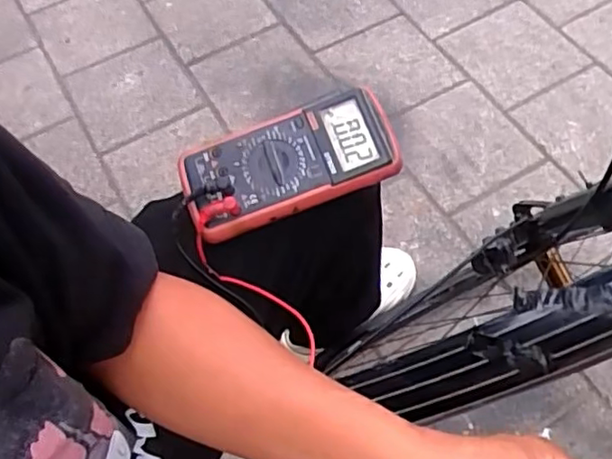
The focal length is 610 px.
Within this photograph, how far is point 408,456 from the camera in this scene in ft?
1.177

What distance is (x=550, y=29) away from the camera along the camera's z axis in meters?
1.318

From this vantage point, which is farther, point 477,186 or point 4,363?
point 477,186

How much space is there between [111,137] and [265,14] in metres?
0.443

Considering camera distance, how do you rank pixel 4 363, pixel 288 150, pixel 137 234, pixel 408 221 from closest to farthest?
pixel 4 363 → pixel 137 234 → pixel 288 150 → pixel 408 221

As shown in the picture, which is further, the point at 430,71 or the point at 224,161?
the point at 430,71

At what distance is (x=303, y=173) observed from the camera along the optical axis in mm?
523

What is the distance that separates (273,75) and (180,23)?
26.7cm

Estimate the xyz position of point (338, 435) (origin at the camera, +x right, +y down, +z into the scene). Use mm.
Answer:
(20, 126, 379)

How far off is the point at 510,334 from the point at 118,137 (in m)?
1.024

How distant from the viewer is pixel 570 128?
119.3 centimetres

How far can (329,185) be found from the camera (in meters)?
0.519

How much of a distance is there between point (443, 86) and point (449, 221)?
1.058 ft

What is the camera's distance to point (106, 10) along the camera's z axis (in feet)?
4.629

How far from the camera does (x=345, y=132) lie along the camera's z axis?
1.740 feet

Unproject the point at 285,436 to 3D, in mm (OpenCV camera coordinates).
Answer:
(-13, 131, 394)

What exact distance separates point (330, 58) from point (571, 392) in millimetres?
815

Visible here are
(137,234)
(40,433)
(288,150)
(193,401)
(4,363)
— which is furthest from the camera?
(288,150)

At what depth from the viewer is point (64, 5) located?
1427 mm

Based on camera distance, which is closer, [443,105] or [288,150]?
[288,150]

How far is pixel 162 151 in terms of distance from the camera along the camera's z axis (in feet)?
4.057

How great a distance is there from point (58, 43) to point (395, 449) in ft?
4.265

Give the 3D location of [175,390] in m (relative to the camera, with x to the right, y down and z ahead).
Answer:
(-0.085, 0.105, 0.409)
